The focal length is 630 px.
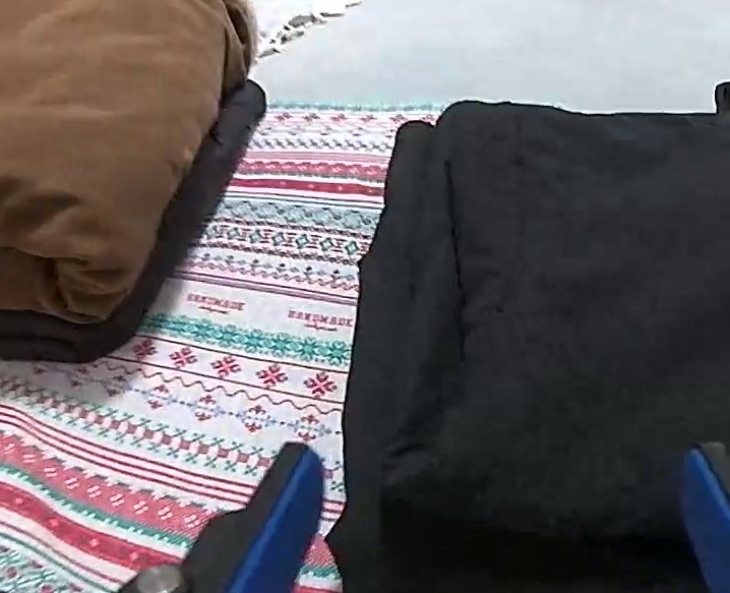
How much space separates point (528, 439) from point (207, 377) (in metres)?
0.183

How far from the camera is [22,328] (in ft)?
1.120

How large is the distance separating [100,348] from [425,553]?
22.8 cm

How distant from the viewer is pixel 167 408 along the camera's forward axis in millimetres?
322

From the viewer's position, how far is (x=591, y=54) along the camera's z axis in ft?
2.184

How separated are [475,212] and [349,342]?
0.101 meters

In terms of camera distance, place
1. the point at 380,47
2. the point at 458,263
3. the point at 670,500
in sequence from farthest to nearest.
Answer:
the point at 380,47
the point at 458,263
the point at 670,500

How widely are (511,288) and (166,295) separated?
0.220m

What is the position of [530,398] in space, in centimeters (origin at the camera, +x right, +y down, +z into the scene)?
(6.7, 4.2, 24.9)

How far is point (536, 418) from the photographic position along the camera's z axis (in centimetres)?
24.1

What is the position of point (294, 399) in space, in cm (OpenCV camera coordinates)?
(-3.8, 5.3, 32.5)

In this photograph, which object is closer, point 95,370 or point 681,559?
point 681,559

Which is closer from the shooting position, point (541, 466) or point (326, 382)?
point (541, 466)

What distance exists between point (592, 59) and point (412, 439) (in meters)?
0.585

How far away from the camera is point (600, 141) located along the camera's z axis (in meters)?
0.379

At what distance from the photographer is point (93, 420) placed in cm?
31.5

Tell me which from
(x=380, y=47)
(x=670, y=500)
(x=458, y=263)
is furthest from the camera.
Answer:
(x=380, y=47)

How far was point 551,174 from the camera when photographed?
0.366 m

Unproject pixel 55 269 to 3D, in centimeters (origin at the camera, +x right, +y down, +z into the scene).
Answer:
(-17.9, -1.6, 32.7)

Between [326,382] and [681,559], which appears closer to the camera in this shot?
[681,559]

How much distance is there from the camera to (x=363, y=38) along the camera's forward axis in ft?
2.330

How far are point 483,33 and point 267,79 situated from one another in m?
0.279

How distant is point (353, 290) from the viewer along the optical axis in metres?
0.385
